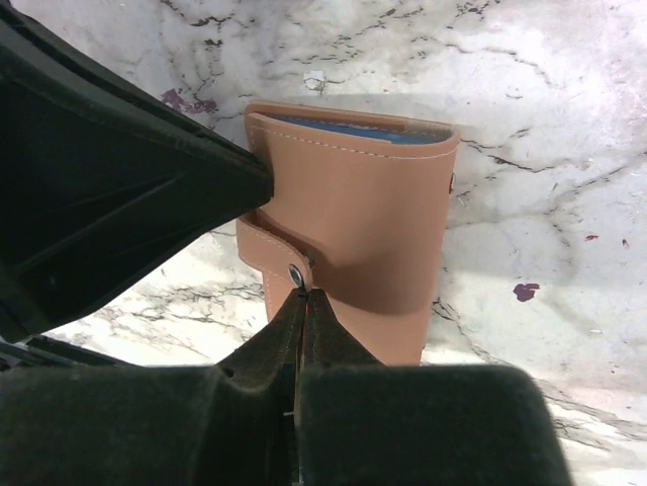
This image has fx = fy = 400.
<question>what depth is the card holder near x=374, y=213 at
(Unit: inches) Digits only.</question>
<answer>4.9</answer>
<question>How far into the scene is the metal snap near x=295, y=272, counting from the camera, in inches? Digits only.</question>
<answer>5.8</answer>
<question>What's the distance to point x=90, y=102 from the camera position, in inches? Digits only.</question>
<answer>3.3</answer>
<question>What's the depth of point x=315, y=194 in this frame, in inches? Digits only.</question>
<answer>5.3</answer>
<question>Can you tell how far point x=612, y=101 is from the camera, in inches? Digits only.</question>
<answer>4.0</answer>
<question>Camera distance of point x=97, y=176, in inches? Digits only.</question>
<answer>3.8</answer>
